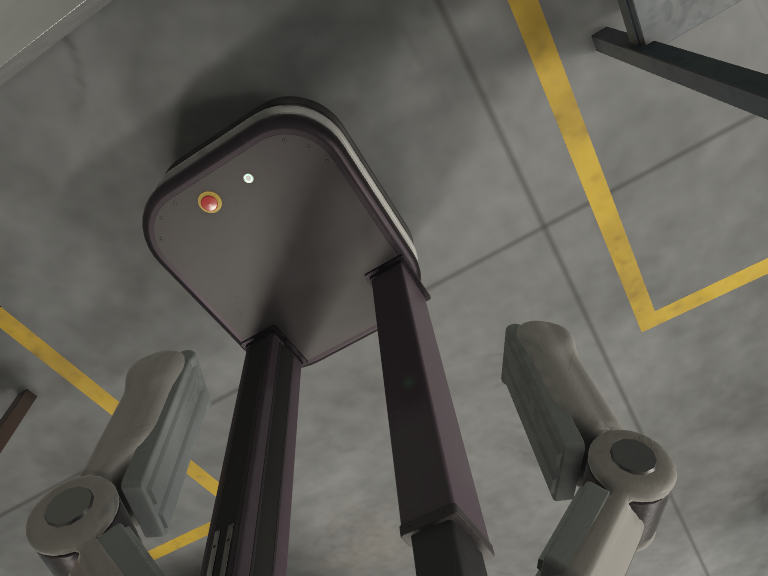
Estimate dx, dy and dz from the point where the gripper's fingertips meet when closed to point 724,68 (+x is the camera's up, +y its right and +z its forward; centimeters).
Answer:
(36.5, 54.6, 74.0)

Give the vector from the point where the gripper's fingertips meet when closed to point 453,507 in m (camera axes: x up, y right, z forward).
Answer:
(-0.259, 0.094, 0.565)

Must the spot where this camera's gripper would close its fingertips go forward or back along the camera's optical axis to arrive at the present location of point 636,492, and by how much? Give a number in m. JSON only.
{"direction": "back", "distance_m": 0.038}

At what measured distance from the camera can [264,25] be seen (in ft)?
3.908

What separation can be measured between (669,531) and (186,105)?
2.534 m

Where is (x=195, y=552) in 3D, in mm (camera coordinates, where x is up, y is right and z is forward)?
(-1065, -759, 2183)

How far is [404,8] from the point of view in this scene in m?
1.196

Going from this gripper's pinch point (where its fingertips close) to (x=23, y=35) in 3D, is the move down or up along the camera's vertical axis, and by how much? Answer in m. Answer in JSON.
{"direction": "up", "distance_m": 0.430}

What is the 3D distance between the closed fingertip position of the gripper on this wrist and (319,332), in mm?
1208

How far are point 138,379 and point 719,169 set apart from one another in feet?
5.568

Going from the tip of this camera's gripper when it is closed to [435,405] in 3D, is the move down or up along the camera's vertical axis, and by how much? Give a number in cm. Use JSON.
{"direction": "down", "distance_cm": 16.7}

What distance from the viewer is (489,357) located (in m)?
1.757

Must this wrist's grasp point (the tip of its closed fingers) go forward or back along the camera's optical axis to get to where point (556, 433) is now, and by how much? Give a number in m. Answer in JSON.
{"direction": "back", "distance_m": 0.027}

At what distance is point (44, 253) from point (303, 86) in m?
0.824

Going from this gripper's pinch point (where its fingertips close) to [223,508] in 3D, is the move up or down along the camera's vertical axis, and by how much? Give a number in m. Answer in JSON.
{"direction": "down", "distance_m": 0.354}

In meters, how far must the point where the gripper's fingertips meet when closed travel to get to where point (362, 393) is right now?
1.712

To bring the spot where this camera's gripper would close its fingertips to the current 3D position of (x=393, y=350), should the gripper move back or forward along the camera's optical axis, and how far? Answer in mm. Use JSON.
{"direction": "forward", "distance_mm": 870}

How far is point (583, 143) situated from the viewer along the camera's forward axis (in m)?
1.396

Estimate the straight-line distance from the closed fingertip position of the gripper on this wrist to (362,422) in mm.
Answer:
1807

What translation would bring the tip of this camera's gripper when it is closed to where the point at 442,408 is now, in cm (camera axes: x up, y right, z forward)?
(-17.9, 10.2, 76.6)
